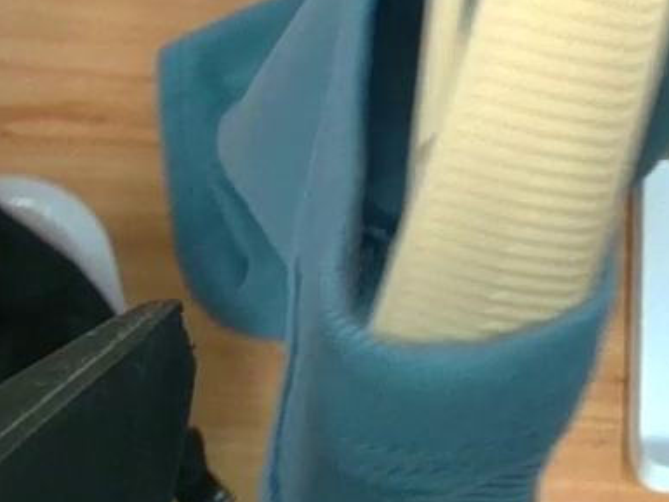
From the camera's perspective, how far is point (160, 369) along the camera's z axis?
13.9 centimetres

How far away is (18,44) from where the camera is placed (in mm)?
542

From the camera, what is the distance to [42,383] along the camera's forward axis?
0.384 ft

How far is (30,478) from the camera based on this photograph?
10.2cm

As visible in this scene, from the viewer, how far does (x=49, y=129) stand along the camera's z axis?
0.534 meters

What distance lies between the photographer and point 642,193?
1.735ft

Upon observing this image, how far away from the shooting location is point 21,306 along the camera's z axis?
15.53 inches

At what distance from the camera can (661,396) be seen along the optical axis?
0.505 meters

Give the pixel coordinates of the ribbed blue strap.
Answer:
(405,490)

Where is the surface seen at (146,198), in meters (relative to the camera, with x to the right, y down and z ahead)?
(-0.084, -0.025, 0.531)

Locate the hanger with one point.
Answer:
(574, 19)
